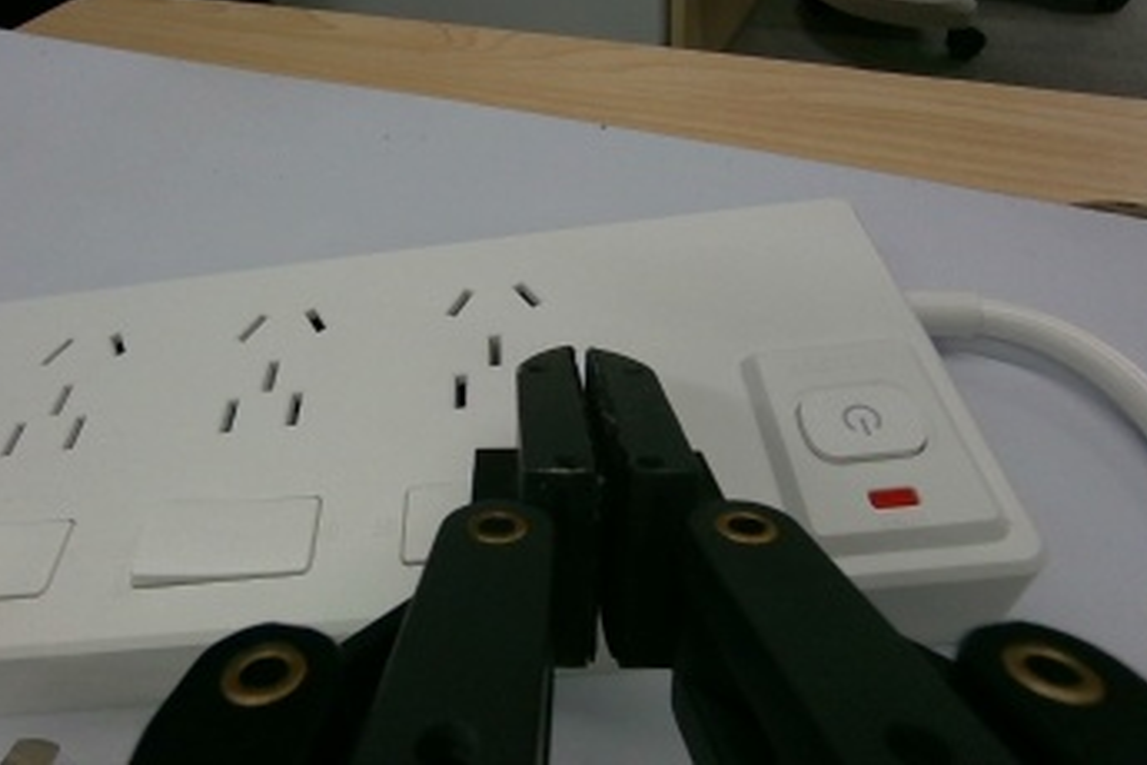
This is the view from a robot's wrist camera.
Length of the power button @ (859, 420) (longest side)?
Answer:
18 mm.
What's the length of the vector from the power button @ (859, 420) to the white plastic power strip @ (144, 467)?
Answer:
122 mm.
the depth at the white plastic power strip @ (144, 467)?
Answer:
129 mm.
